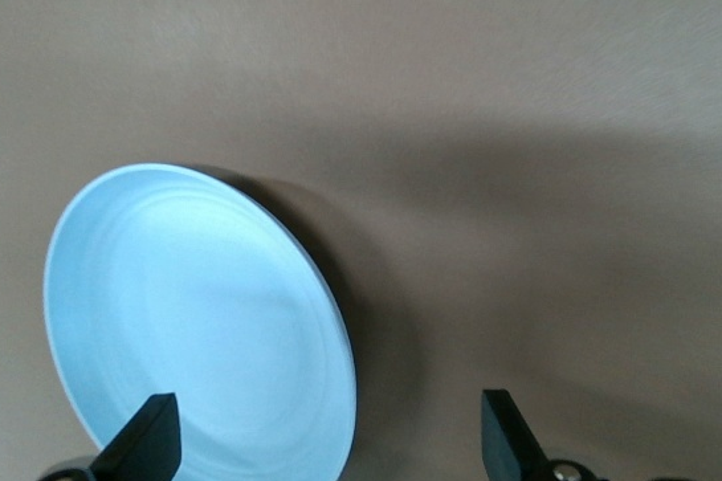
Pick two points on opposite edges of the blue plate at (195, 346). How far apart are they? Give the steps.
True size ≈ 20.0 cm
Edges: (62, 215), (339, 475)
Size in pixels = √((339 − 62)² + (475 − 215)²) = 380 px
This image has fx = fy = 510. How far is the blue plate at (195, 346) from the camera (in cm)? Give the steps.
Distance = focal length × true size ÷ size in pixels = 510 × 20.0 ÷ 380 = 26.8 cm
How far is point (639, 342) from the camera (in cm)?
20.1
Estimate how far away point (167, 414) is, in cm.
14.1
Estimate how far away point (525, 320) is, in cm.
21.8
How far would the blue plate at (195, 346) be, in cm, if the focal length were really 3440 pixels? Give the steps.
Distance = focal length × true size ÷ size in pixels = 3440 × 20.0 ÷ 380 = 181.1 cm
